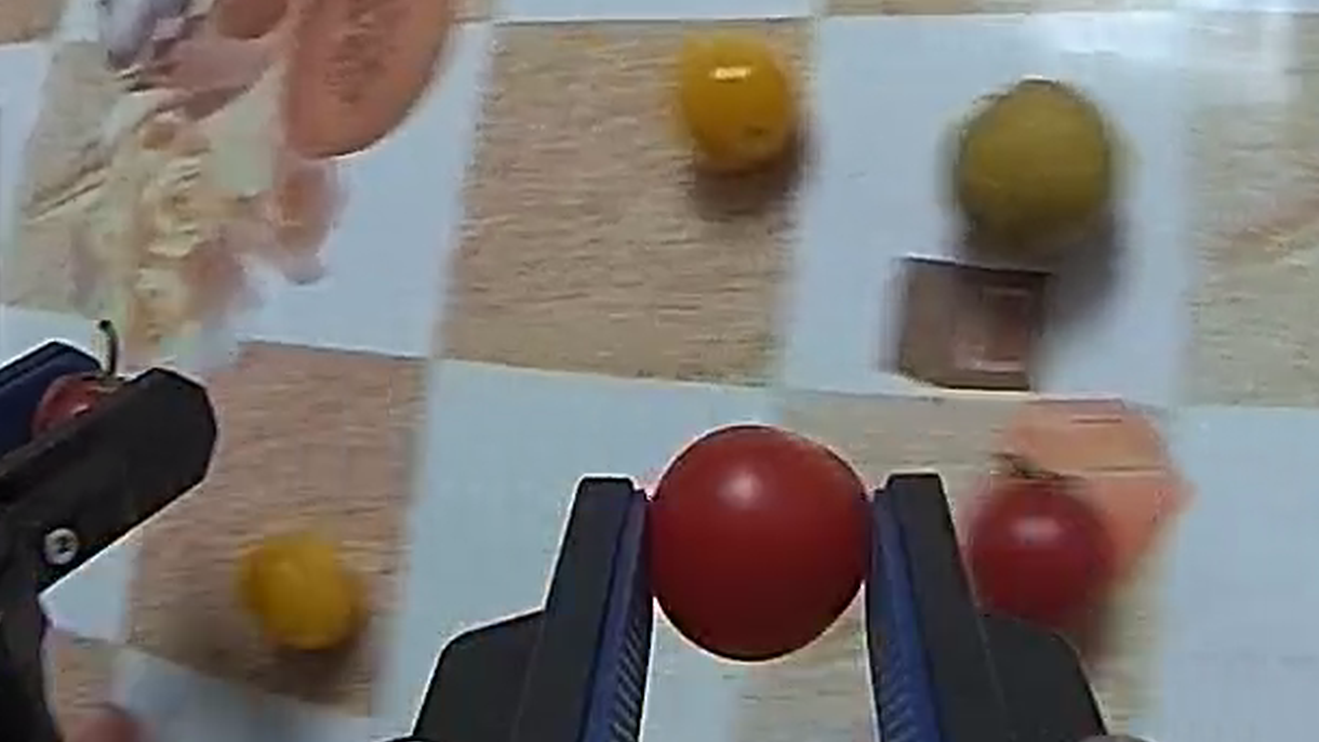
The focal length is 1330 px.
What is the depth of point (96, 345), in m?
0.259
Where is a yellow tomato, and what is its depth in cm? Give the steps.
Location: (731, 98)
Endpoints: (671, 111), (805, 111)
Size in pixels = 805 − 671 = 134 px
Actual size ≈ 2.2 cm
Distance from the camera = focal length × actual size ÷ size in pixels = 1330 × 2.2 ÷ 134 = 21.8 cm
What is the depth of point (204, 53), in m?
0.275
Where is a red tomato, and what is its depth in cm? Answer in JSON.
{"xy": [755, 537], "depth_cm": 11.0}
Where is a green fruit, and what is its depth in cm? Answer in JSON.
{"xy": [1034, 167], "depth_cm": 18.9}
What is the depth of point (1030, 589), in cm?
17.5
